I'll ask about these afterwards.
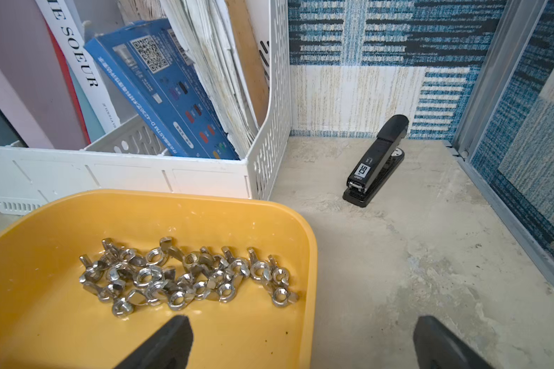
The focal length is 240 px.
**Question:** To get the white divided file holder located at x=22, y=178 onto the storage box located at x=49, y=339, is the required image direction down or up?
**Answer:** Down.

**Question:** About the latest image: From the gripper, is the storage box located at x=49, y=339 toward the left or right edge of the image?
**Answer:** Left.

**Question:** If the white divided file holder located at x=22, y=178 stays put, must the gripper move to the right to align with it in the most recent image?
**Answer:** No.

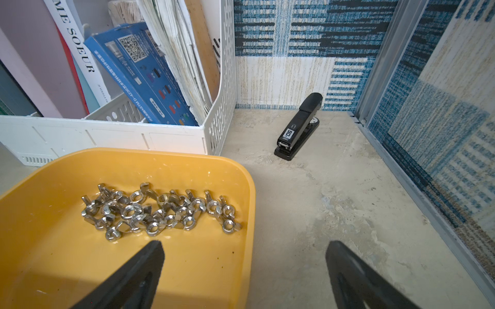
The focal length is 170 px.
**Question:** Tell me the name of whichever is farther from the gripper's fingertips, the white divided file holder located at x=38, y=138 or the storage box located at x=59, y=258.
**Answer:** The white divided file holder.

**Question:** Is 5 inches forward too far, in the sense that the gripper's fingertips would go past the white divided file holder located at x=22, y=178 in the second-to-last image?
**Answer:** No.

